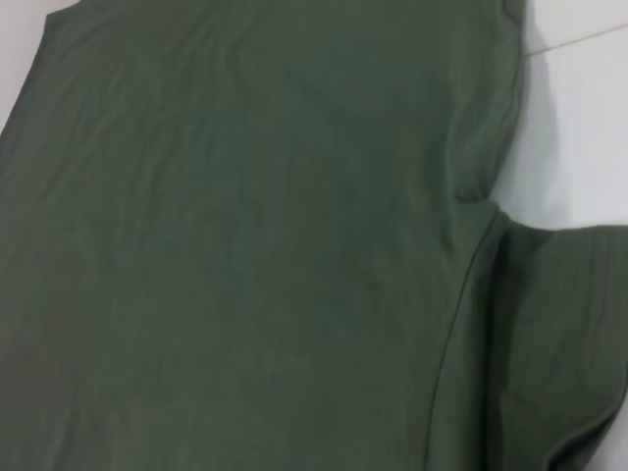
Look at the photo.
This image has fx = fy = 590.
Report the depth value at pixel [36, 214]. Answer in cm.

49.7 cm.

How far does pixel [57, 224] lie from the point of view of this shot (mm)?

470 mm.

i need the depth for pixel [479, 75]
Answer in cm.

30.3 cm.

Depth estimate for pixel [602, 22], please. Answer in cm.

28.7 cm.

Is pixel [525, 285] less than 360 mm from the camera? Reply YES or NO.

YES.

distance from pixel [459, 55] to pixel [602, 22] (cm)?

7.0 cm.

